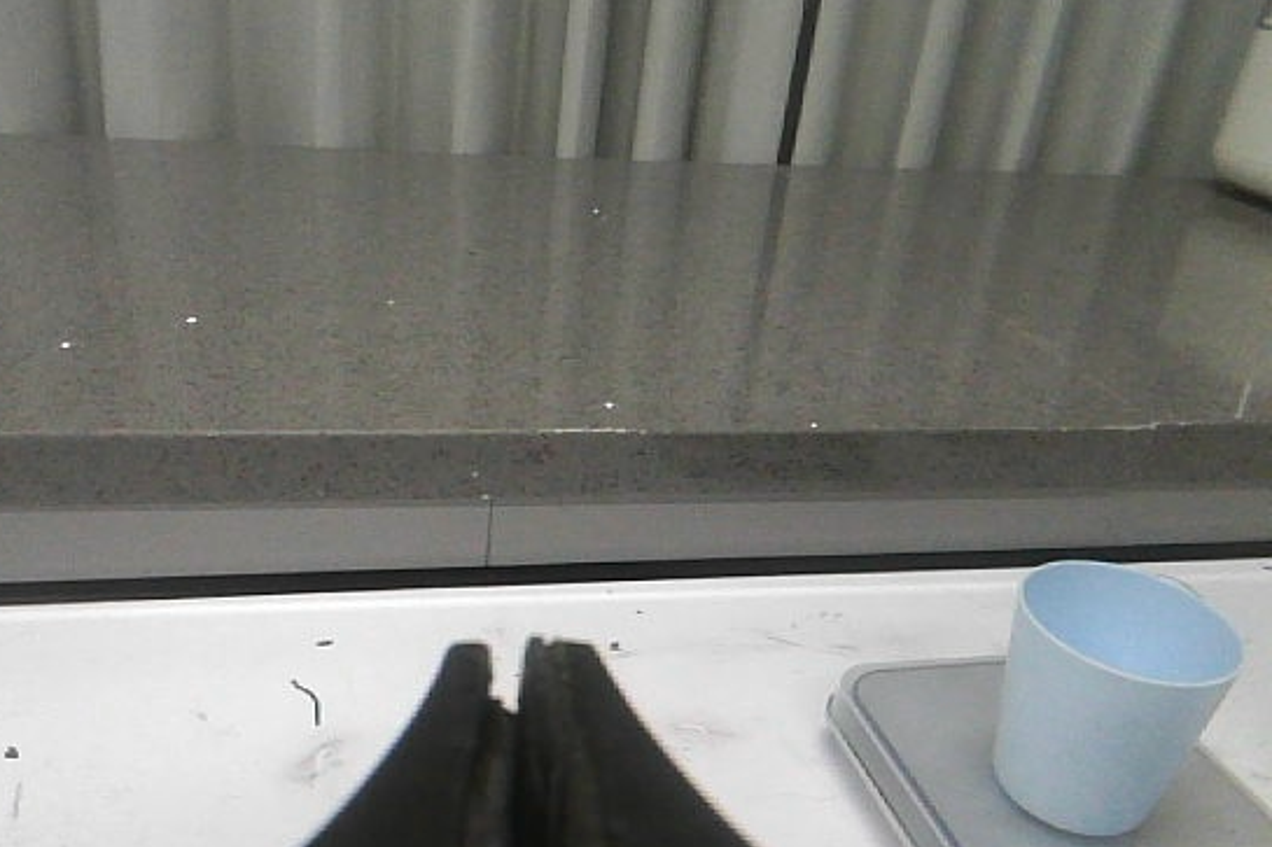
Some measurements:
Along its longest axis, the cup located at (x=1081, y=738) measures 3.9 in.
